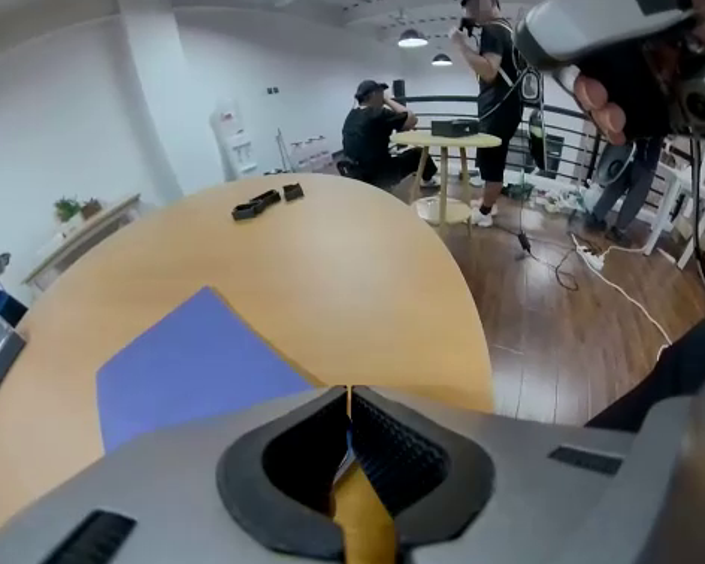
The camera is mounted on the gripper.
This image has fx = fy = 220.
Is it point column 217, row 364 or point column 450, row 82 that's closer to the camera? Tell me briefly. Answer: Should be point column 217, row 364.
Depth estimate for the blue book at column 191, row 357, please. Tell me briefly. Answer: Estimated at 0.15 meters.
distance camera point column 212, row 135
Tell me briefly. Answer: The camera is 2.04 meters from point column 212, row 135.
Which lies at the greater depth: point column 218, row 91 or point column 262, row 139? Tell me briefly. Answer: It's point column 262, row 139.
